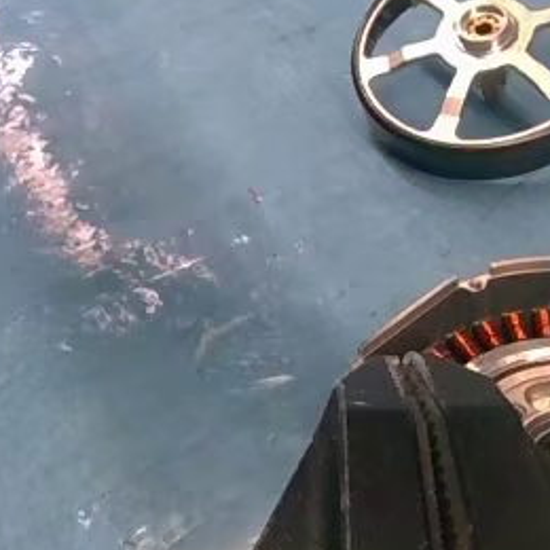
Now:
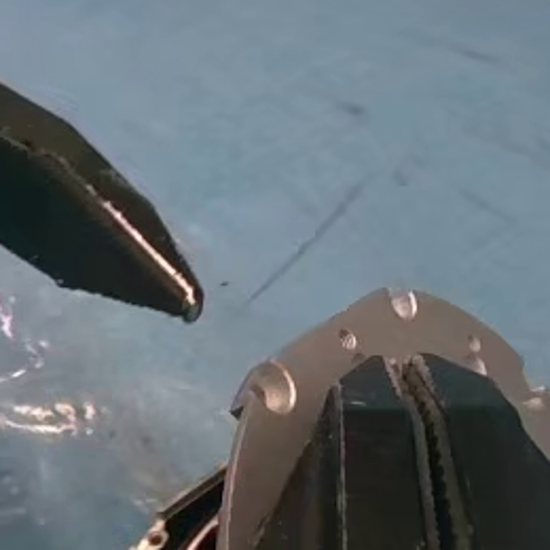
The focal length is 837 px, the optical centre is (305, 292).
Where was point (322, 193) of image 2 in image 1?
out of view
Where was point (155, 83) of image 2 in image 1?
hidden
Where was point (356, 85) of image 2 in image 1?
out of view
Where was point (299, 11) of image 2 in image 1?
out of view
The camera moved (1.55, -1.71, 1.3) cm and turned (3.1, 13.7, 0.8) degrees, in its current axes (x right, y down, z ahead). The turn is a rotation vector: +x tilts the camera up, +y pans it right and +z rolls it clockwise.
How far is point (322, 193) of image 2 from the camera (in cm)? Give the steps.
Same point in image 1: out of view, so can't triangulate
Depth ~ 29.9 cm
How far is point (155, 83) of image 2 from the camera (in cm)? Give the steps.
Same point in image 1: hidden, so can't triangulate
Depth ~ 34.9 cm
